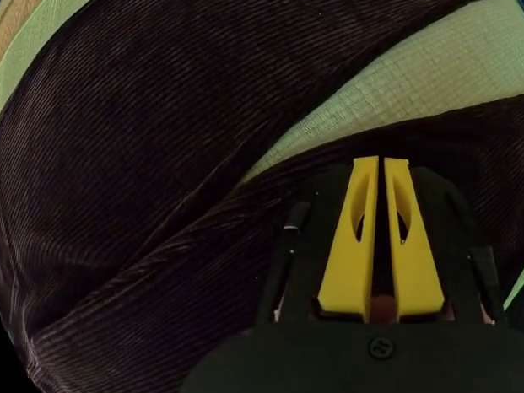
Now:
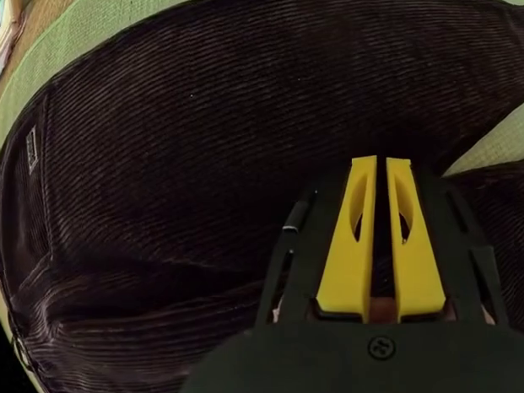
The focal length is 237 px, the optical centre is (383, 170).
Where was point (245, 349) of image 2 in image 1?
on the gripper
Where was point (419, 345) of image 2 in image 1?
on the gripper
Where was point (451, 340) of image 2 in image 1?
on the gripper
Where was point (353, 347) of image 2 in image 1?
on the gripper
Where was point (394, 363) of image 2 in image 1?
on the gripper
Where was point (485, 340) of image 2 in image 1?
on the gripper
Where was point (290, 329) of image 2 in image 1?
on the gripper
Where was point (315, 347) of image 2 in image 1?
on the gripper
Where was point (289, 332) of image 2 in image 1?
on the gripper
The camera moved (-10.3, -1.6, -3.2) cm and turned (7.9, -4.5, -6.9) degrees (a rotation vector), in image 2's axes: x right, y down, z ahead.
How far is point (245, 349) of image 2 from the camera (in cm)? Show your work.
Match in image 1: it moves with the camera, so can't triangulate
Depth ~ 4.3 cm
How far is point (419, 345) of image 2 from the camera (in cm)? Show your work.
Match in image 1: it moves with the camera, so can't triangulate
Depth ~ 4.8 cm
